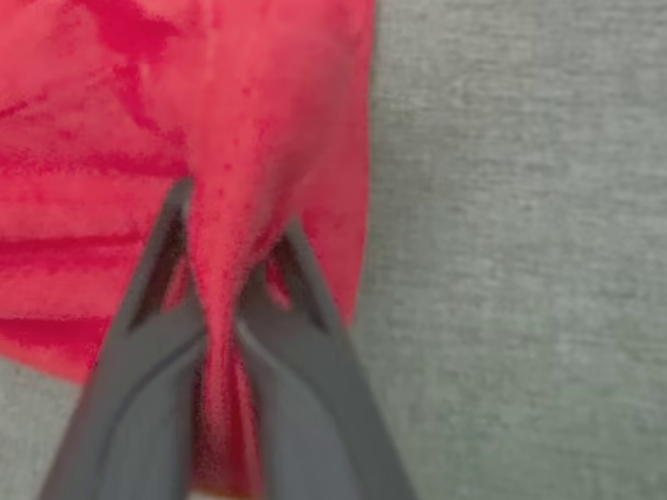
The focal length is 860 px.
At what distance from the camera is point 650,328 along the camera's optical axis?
0.14 m

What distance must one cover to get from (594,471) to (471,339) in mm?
25

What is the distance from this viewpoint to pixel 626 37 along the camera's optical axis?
147mm

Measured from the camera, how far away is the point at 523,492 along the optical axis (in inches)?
5.20

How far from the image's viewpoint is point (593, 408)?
0.439 ft

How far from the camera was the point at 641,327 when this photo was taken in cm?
13.6

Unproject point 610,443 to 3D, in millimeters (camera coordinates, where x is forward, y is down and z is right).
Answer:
(133, 28, 40)

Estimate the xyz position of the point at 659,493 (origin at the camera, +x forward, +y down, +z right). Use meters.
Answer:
(0.130, 0.034, 0.045)

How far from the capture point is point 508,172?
143 mm

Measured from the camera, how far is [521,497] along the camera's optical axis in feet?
0.43

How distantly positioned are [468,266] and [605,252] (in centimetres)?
2.1

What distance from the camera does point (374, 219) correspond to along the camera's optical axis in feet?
0.47

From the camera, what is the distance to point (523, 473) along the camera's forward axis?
0.13m

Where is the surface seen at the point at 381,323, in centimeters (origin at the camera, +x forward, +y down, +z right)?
(13.8, 1.1, 0.7)

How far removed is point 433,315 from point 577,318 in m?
0.02
